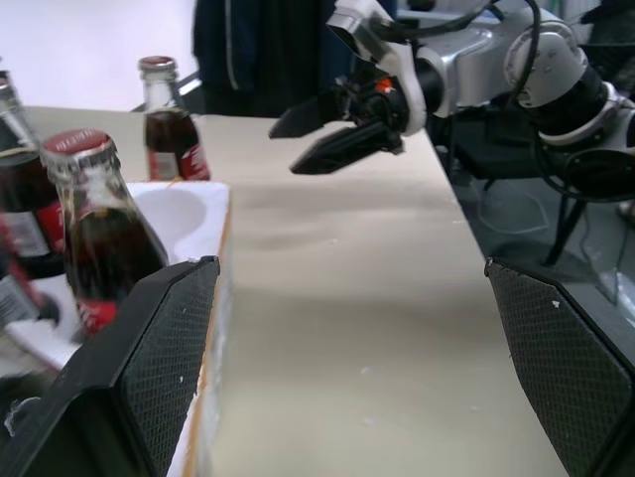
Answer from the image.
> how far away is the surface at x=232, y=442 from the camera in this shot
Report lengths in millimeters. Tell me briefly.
The distance between the lens and the surface at x=232, y=442 is 238 mm.
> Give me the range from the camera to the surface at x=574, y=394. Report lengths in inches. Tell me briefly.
The surface at x=574, y=394 has a depth from the camera of 2.6 in.
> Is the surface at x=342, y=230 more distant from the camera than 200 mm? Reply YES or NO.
YES
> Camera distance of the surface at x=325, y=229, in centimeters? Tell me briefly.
Along the camera's viewing axis, the surface at x=325, y=229 is 42.5 cm out.
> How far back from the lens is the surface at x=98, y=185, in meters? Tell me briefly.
The surface at x=98, y=185 appears at a camera distance of 0.166 m.
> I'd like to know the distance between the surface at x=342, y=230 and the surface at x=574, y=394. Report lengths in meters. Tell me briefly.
Measured in 3D, the distance from the surface at x=342, y=230 to the surface at x=574, y=394 is 0.360 m.
